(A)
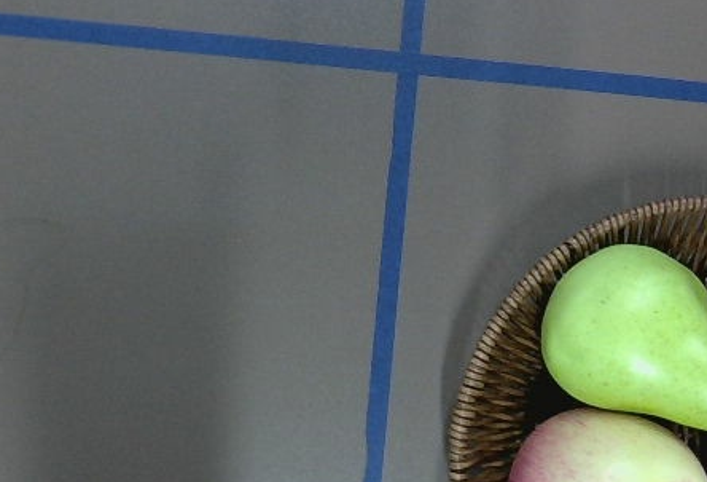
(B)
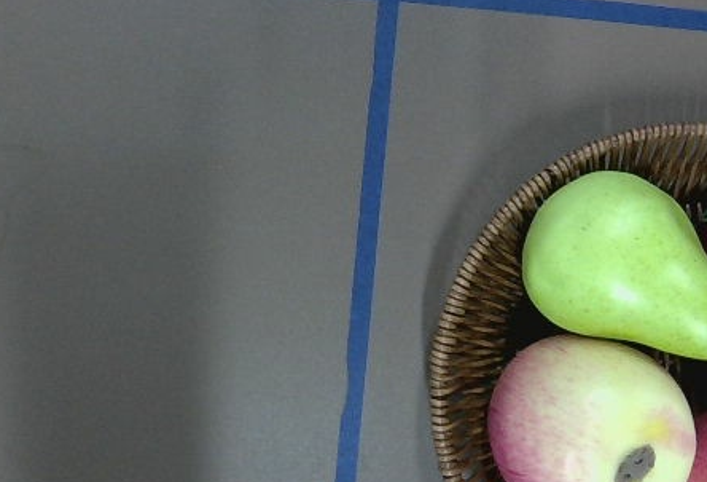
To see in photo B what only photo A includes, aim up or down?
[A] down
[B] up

[B] up

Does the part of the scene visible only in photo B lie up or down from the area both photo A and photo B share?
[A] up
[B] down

[B] down

